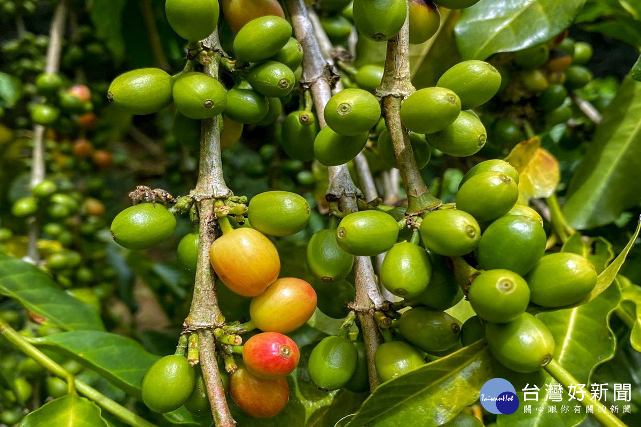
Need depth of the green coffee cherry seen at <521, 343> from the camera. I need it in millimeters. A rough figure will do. Approx. 138 mm
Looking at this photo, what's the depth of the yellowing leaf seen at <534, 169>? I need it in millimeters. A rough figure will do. Approx. 239 mm
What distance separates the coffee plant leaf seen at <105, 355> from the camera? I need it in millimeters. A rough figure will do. Approx. 195 mm
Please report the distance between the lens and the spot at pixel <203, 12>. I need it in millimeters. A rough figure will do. Approx. 155 mm
